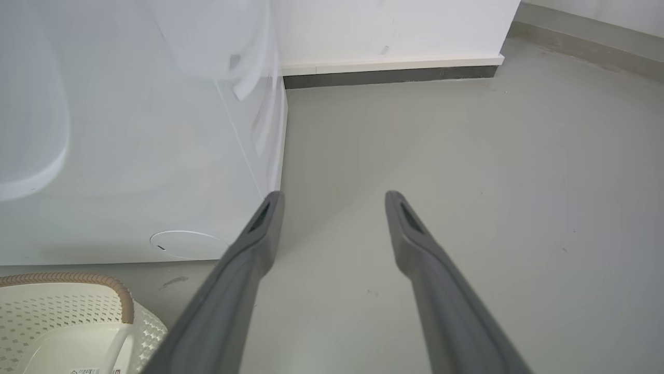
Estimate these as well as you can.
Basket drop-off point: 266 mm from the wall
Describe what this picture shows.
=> Two grey gripper fingers reach over a plain grey floor, with a glossy white appliance and a cream perforated basket on the left and a white wall behind.
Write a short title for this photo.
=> Gripper facing a laundry area floor
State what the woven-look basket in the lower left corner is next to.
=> The basket is on the floor next to a white appliance.
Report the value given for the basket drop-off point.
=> The basket drop-off point is 266 mm from the wall.
Please tell me the depth of the point at (x=388, y=30) as seen from the camera. In cm, please.
=> It's 73.2 cm away.
